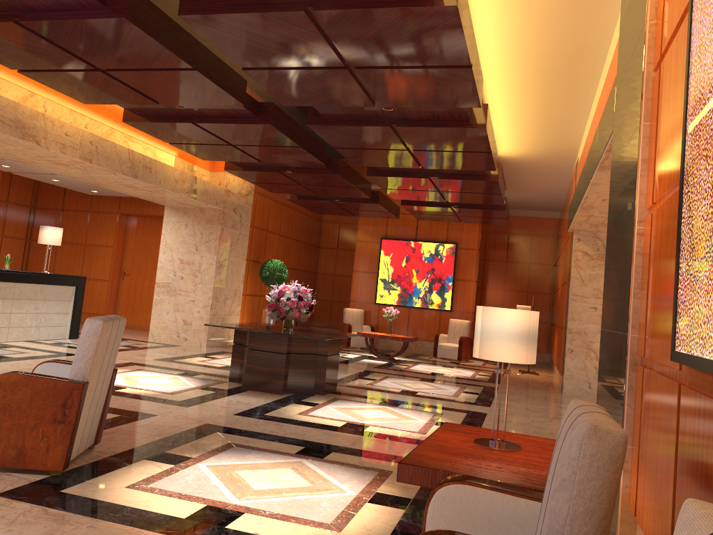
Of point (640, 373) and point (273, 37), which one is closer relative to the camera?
point (640, 373)

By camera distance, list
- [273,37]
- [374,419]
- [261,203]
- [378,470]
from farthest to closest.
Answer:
1. [261,203]
2. [374,419]
3. [273,37]
4. [378,470]

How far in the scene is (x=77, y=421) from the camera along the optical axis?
3782mm

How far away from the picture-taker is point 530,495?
2.29 m

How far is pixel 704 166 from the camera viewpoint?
80.7 inches

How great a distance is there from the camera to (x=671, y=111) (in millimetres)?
2924

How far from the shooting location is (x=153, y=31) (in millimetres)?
5290

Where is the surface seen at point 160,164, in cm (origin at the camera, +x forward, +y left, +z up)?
(1019, 324, 130)

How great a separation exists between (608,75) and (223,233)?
26.9 feet

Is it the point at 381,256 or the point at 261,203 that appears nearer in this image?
the point at 261,203

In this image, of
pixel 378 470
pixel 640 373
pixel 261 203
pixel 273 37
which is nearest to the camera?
pixel 640 373

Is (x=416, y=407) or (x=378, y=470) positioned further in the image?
(x=416, y=407)

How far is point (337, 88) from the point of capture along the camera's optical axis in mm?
6090

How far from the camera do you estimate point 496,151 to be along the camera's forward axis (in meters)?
8.85

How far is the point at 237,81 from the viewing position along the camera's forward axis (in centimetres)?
680

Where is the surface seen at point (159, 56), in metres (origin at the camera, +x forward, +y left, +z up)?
(5.71, 1.82, 1.72)

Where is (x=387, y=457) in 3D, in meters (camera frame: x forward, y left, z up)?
(4.96, -0.25, -1.73)

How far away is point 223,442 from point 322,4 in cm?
345

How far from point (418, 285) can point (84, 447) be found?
12.1 meters

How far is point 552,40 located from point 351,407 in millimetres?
4600

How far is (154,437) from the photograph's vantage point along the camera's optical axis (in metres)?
4.88

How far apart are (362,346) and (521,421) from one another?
26.6 ft

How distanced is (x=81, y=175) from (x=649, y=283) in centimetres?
892
